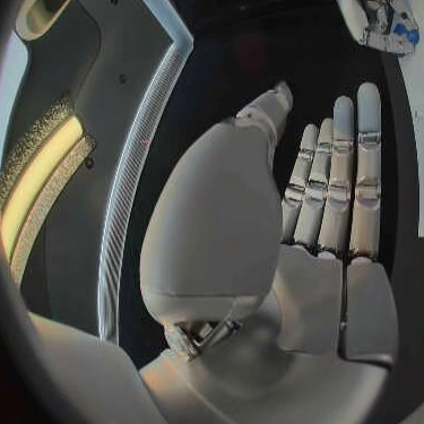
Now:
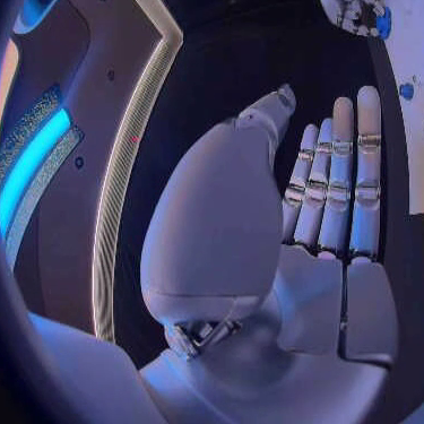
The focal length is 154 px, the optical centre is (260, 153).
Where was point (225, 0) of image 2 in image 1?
[235, 6]
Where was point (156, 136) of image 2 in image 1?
[166, 140]
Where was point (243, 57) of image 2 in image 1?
[254, 64]
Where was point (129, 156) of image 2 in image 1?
[138, 159]
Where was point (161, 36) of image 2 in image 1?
[171, 41]
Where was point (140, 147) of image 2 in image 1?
[150, 151]
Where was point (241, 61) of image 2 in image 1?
[252, 69]
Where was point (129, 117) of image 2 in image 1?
[139, 120]
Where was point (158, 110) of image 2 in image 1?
[168, 114]
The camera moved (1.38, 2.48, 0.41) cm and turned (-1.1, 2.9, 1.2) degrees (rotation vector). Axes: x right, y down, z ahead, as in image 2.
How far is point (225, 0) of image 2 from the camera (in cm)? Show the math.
Same point in image 1: (235, 6)
Lens distortion: too large to triangulate
Estimated depth ≈ 117.9 cm
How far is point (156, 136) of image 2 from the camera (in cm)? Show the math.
Same point in image 1: (166, 140)
Lens distortion: too large to triangulate
Estimated depth ≈ 108.4 cm
